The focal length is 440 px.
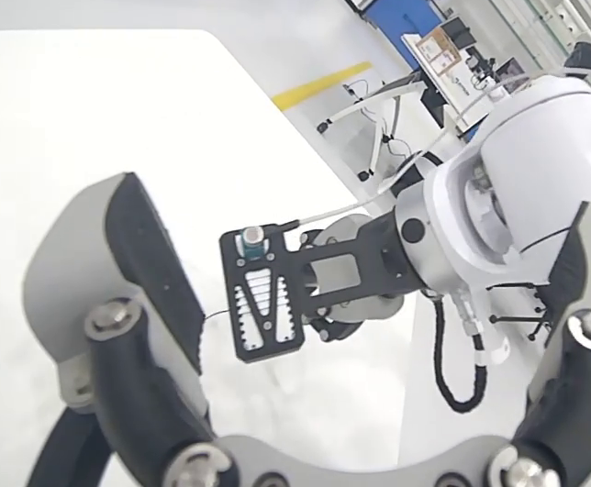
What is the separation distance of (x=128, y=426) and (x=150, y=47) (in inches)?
24.04

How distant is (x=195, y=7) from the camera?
235.9cm

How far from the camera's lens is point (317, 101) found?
9.276ft

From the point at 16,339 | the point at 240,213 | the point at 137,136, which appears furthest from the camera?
the point at 240,213

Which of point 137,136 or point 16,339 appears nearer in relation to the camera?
point 16,339

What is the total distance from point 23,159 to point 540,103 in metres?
0.38

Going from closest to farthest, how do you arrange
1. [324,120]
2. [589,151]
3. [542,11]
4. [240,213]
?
[589,151] < [240,213] < [324,120] < [542,11]

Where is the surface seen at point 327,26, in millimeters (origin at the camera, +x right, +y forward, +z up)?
(291, 4085, 2133)

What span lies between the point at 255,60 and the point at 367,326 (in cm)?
228.8

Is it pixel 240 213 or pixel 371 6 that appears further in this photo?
pixel 371 6

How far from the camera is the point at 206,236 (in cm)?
47.9

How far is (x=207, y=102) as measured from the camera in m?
0.62

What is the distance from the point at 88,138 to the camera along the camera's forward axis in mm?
431

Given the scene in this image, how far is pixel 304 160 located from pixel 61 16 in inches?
54.28

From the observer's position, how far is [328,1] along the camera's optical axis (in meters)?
4.73

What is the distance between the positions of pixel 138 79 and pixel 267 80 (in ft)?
6.83

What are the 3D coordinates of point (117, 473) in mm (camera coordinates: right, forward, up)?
(-110, 304, -142)

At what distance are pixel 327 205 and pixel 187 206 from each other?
0.29 metres

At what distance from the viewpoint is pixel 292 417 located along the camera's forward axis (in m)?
0.43

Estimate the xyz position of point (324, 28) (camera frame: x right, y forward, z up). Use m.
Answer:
(0.257, 3.962, 2.039)

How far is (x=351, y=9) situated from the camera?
524.8 centimetres

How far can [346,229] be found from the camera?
301 millimetres

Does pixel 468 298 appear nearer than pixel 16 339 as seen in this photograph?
Yes
